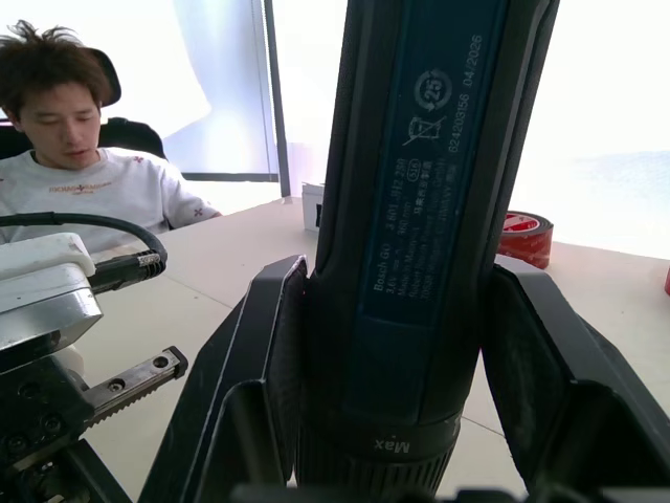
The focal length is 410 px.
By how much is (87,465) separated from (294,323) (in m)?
0.113

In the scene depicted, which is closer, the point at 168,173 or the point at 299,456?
the point at 299,456

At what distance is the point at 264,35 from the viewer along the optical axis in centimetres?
96.8

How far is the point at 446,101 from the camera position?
0.064 m

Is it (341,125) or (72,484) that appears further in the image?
(72,484)

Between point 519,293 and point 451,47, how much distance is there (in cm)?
4.1

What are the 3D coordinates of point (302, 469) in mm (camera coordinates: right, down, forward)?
(-7, 52, 94)

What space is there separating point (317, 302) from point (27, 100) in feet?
3.319

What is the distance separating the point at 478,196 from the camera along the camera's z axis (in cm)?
6.8

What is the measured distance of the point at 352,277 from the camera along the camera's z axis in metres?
0.073

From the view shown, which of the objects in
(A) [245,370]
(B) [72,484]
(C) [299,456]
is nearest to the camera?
(A) [245,370]

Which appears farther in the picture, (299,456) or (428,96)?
(299,456)

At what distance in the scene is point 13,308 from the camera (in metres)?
0.113

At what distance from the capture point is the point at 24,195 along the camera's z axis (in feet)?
2.818

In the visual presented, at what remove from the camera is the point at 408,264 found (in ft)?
0.231

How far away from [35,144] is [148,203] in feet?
0.834

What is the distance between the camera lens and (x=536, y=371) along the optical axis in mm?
61

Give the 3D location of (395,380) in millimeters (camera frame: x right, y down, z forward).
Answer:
(12, 25, 77)

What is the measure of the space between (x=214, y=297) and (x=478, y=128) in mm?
460

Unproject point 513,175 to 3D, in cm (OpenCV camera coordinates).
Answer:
(3.1, -1.3, 7.0)

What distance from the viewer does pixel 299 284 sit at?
8.3 centimetres

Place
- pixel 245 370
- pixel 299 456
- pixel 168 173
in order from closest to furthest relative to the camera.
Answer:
1. pixel 245 370
2. pixel 299 456
3. pixel 168 173

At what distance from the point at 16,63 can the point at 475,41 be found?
3.420 ft
